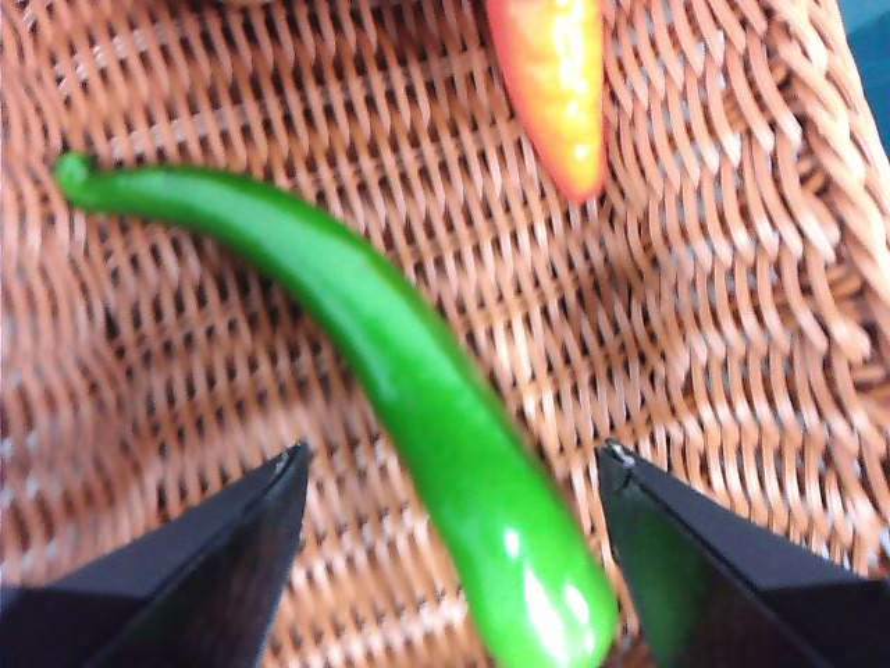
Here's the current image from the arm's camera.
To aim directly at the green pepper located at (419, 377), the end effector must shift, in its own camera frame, up.
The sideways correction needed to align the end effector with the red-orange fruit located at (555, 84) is 22mm right.
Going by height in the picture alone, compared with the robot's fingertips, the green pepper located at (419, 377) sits higher.
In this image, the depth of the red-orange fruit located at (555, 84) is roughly 147mm.
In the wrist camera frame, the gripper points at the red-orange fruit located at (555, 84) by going up.
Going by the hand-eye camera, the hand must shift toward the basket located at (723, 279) up.
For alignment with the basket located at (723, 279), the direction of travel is right.
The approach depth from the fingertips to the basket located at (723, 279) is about 37mm.
